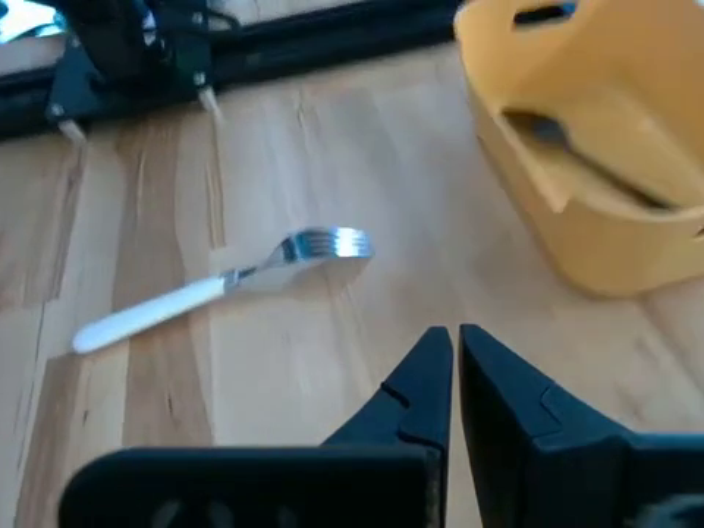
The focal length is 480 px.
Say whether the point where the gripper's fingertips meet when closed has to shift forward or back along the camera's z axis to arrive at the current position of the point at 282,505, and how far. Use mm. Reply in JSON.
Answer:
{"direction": "back", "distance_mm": 70}

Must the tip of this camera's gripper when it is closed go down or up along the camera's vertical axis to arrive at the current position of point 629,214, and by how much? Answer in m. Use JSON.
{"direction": "up", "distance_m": 0.038}

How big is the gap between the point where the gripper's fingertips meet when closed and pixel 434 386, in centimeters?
3.6

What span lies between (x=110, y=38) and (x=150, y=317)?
0.22 meters

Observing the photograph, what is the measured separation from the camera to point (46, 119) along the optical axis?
40.5 cm

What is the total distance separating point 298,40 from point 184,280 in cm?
25.3

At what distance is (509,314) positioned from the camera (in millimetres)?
245

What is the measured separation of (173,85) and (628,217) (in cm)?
34.7

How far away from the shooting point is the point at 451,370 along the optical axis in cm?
7.9

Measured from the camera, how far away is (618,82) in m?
0.33

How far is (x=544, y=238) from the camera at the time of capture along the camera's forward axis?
9.92 inches

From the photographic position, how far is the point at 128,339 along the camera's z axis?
0.906 feet

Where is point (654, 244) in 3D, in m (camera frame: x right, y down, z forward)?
(0.128, -0.008, 0.187)

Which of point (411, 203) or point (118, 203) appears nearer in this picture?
point (411, 203)

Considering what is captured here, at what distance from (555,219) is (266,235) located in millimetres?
173

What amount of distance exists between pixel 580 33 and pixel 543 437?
0.34m

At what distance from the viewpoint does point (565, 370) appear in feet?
0.73

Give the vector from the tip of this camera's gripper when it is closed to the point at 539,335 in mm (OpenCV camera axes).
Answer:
(72, 18, 127)

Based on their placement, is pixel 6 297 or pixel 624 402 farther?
pixel 6 297

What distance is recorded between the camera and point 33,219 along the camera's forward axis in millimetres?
351

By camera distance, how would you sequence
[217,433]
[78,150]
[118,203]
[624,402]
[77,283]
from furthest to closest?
[78,150] > [118,203] > [77,283] > [217,433] > [624,402]

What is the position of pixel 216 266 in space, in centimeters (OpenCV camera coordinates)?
(-8.1, 0.1, 29.8)

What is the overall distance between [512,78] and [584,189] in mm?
103

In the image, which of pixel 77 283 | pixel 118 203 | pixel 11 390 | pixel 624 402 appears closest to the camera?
pixel 624 402

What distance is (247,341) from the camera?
0.861 ft

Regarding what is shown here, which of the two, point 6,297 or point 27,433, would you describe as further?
point 6,297

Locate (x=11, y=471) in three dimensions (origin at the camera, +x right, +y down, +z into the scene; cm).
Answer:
(-15.8, 9.7, 24.1)
